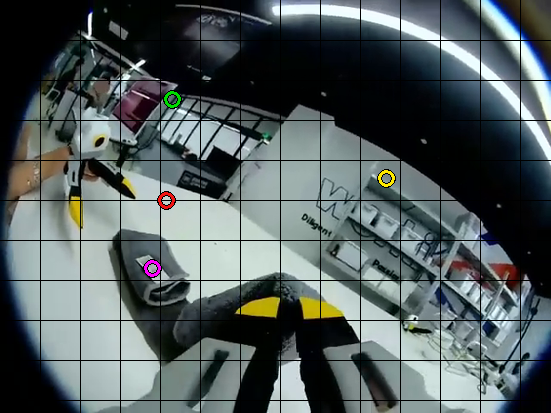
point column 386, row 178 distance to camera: 2.51 metres
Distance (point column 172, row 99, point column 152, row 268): 6.89 metres
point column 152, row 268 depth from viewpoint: 0.19 metres
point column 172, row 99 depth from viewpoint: 4.39 metres
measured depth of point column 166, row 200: 0.57 metres
